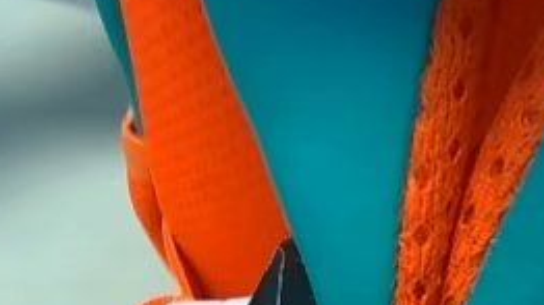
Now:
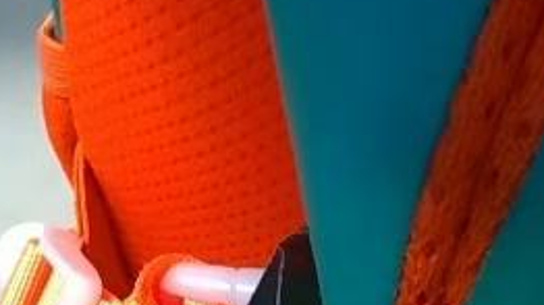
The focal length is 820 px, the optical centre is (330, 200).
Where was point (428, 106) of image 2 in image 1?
moved
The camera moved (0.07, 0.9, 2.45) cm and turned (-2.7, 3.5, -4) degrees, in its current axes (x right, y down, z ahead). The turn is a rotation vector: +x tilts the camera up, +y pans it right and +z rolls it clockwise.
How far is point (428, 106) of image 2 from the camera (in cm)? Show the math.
Same point in image 1: it moved, so can't triangulate
Estimated depth ≈ 6.7 cm
